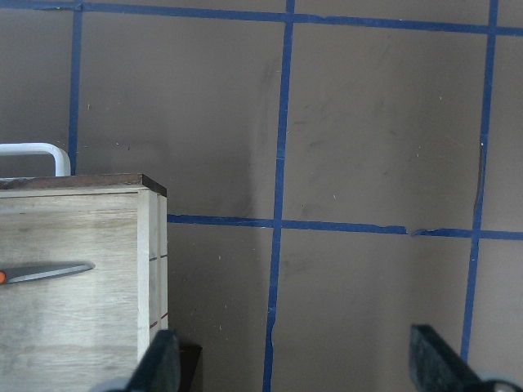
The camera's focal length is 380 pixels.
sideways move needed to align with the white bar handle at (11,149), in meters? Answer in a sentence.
The horizontal offset in the image from the tool tip to the white bar handle at (11,149) is 0.224 m left.
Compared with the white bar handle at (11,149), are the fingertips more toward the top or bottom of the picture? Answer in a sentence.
The fingertips are nearer the bottom of the picture than the white bar handle at (11,149).
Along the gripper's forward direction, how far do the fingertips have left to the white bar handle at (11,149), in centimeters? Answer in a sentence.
Looking down the gripper's axis, the fingertips are behind the white bar handle at (11,149) by 16.4 cm.
